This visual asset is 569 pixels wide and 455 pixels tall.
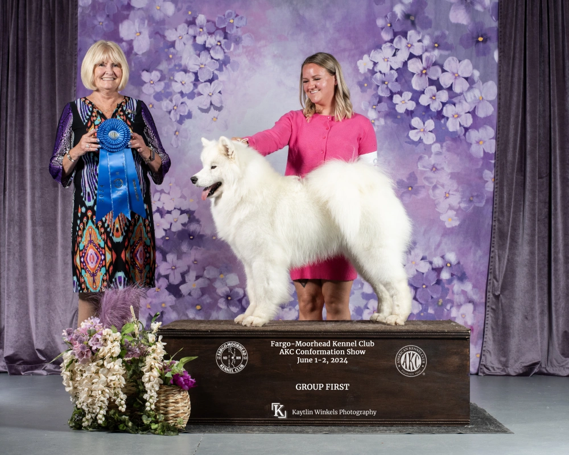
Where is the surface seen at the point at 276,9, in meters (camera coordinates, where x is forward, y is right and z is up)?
(4.79, -0.06, 1.82)

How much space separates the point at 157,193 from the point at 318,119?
1846 mm

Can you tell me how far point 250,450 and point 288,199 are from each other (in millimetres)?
1298

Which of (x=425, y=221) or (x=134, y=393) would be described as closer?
(x=134, y=393)

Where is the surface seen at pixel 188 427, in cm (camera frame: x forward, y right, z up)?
(294, -49, -103)

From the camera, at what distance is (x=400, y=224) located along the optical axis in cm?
318

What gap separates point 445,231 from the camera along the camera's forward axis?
4.80m

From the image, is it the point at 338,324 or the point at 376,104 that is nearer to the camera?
the point at 338,324

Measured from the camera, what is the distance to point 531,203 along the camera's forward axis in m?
4.70

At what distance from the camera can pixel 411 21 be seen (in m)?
4.77

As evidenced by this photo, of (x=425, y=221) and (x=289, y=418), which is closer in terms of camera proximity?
(x=289, y=418)

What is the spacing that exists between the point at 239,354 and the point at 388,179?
4.15ft

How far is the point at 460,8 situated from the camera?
4.77 meters

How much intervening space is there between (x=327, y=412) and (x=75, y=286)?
1.65 m

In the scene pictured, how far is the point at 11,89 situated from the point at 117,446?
338 centimetres

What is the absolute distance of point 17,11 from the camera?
4.77 meters

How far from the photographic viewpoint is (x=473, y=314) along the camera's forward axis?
15.7ft

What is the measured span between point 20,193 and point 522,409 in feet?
13.4

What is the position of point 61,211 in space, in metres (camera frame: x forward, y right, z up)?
(4.72, -1.83, 0.13)

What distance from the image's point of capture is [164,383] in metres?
2.83

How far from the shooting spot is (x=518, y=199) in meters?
4.73
